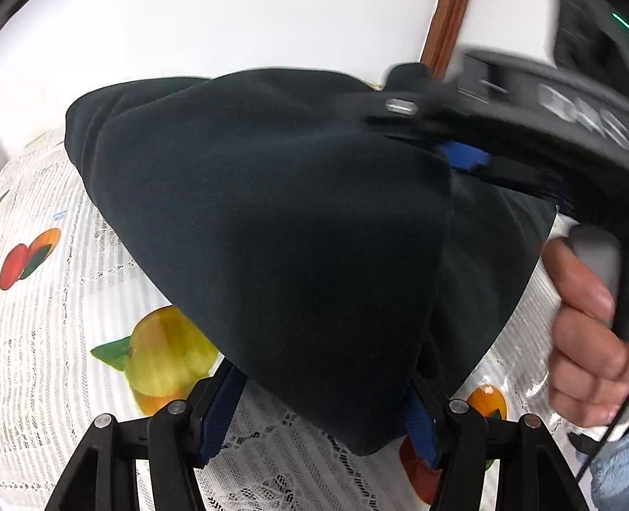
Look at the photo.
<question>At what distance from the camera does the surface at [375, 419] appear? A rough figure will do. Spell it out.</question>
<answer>three inches</answer>
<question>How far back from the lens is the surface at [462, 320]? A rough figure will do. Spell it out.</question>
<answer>five inches</answer>
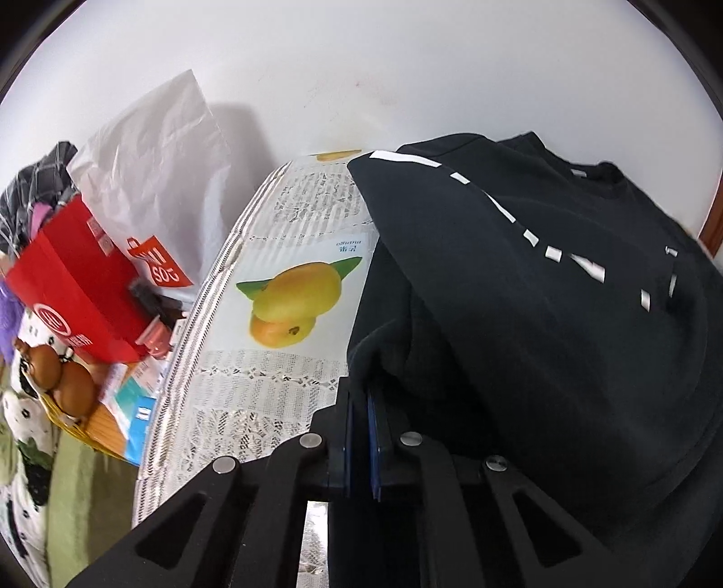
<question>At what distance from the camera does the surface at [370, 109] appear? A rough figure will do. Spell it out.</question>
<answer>eleven inches</answer>
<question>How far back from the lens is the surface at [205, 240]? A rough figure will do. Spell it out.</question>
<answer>twelve inches</answer>
